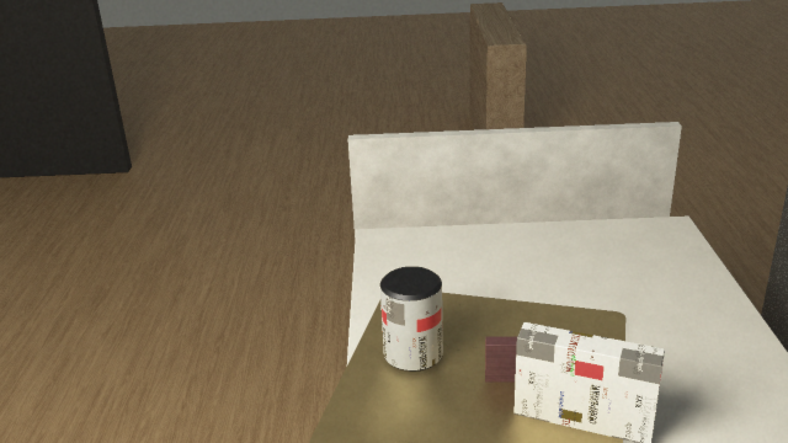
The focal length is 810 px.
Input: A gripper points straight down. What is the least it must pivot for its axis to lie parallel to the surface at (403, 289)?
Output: Around 88 degrees
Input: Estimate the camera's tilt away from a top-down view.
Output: Around 62 degrees
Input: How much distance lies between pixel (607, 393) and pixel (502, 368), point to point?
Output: Around 14 cm
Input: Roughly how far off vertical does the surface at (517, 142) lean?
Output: Around 0 degrees
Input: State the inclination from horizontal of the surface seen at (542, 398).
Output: Around 90 degrees
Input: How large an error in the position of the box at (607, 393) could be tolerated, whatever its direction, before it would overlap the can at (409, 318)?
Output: Around 11 cm
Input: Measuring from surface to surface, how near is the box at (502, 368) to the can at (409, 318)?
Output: Around 6 cm
